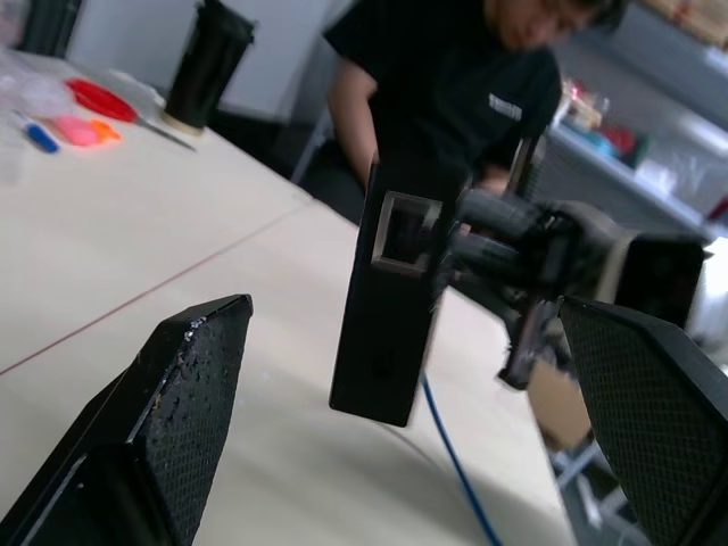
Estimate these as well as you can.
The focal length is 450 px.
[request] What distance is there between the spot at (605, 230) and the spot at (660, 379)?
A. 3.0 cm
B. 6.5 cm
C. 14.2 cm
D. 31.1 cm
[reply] C
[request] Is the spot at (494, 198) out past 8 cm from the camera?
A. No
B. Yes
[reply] B
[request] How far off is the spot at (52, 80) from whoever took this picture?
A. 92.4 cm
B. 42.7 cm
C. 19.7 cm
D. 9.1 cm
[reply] B
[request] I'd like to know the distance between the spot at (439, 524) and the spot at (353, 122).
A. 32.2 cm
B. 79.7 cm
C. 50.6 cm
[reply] B
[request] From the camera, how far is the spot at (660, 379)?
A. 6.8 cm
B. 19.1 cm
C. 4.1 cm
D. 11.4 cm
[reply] A
